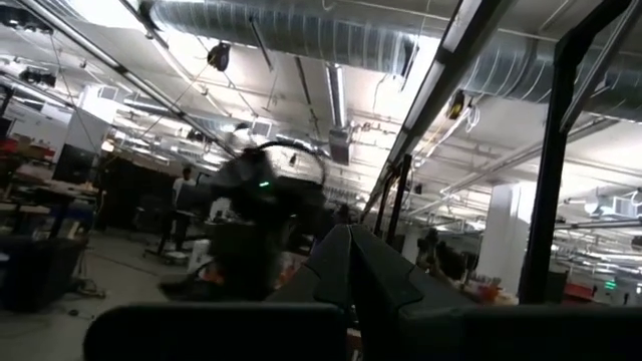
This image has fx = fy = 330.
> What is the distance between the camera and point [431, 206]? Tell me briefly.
About 5.37 meters.
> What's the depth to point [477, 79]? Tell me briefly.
Roughly 2.48 meters from the viewpoint.
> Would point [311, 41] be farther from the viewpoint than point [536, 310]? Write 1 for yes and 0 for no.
1
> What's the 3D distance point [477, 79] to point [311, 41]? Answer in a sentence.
It comes to 1.32 meters.
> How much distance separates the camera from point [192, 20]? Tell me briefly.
2.65 meters or so.
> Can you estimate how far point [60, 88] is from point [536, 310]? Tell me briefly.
Roughly 6.44 meters in a straight line.
